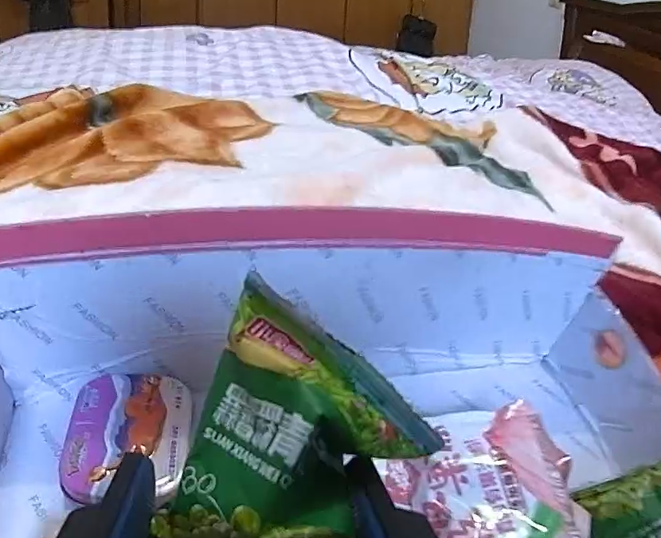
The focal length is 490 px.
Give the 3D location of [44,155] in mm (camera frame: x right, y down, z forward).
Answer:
(-263, -118, 397)

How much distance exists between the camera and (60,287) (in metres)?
0.149

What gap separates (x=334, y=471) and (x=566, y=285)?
164mm

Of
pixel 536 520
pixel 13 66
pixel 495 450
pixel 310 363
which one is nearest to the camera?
pixel 310 363

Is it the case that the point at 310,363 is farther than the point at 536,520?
No

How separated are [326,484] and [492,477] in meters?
0.079

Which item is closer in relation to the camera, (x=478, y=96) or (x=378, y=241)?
(x=378, y=241)

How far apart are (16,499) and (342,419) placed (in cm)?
13.8

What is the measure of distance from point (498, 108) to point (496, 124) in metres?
0.079

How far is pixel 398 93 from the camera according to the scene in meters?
0.769

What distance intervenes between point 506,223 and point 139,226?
133 millimetres

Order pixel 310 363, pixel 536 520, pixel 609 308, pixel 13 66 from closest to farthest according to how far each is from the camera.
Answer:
pixel 310 363 < pixel 536 520 < pixel 609 308 < pixel 13 66

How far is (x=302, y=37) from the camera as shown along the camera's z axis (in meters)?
0.880

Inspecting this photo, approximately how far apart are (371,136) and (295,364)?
485mm

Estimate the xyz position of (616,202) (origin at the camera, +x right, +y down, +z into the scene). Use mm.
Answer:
(348, -91, 516)

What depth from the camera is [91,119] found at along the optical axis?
1.545 ft

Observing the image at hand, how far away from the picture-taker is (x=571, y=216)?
488 millimetres

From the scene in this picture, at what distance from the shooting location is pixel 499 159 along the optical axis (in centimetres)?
60.0

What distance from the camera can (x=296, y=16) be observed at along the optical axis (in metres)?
2.468

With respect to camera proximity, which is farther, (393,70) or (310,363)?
(393,70)

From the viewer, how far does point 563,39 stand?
1919 millimetres

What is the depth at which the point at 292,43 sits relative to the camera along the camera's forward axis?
33.29 inches

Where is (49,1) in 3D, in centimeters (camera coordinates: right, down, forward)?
(-159.4, -173.7, 231.6)
